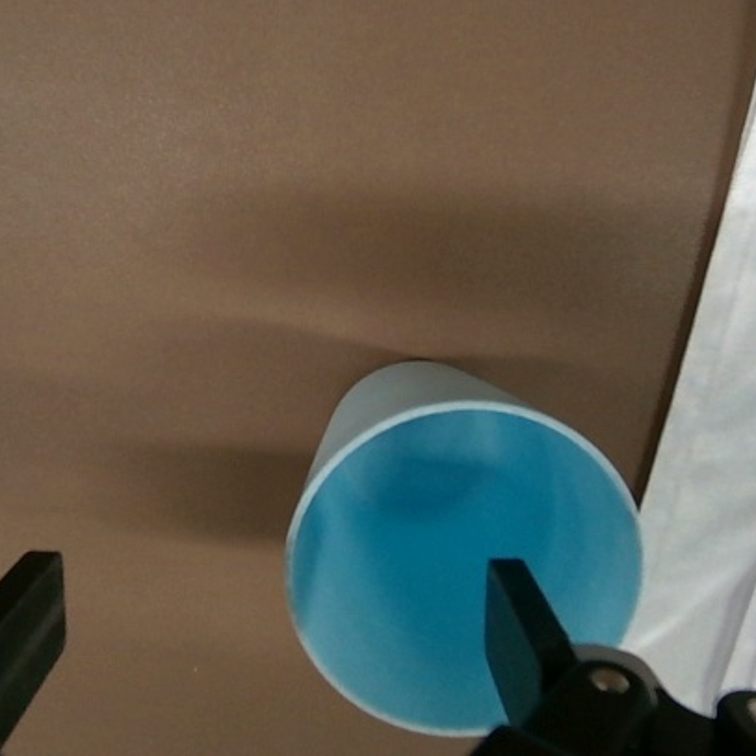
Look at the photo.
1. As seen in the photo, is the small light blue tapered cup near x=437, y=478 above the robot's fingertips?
yes
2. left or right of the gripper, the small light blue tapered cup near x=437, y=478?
right
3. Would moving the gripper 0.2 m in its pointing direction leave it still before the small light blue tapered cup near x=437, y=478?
no
